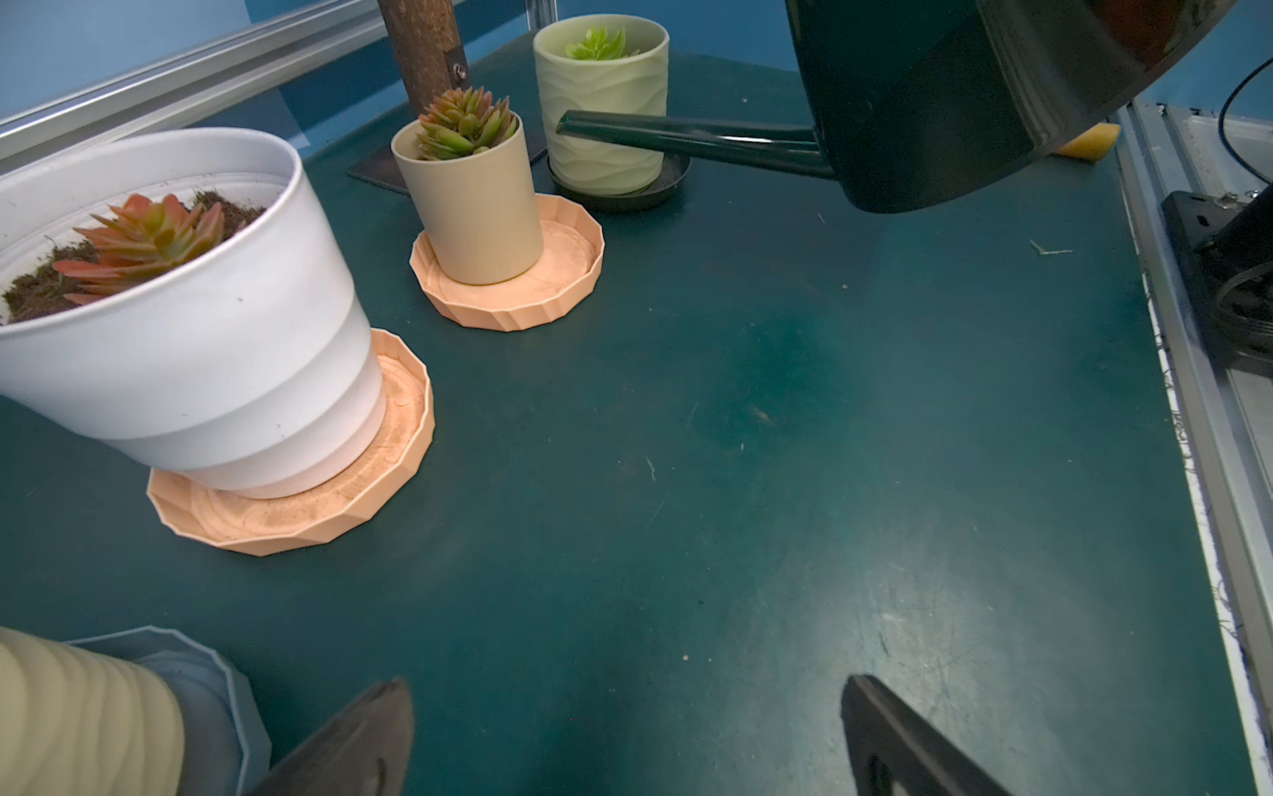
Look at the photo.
Physically, the succulent at pixel [466, 123] is about 0.056 m in length.
The range from the camera to the white pot at pixel [616, 87] is 0.323 m.
Between the white pot at pixel [616, 87] and the beige pot at pixel [471, 194], the distance is 0.139 m.
